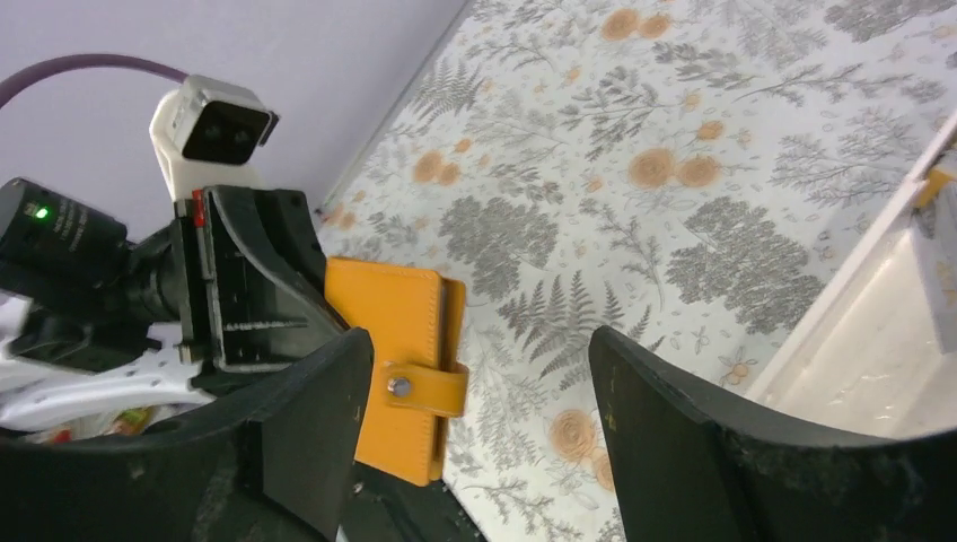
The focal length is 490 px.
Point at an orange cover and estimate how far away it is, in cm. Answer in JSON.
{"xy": [393, 299], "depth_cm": 23.2}
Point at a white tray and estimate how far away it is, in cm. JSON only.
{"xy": [859, 375], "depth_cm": 29.7}
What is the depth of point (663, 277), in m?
0.39
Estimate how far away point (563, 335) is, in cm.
42.2
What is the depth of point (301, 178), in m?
0.74
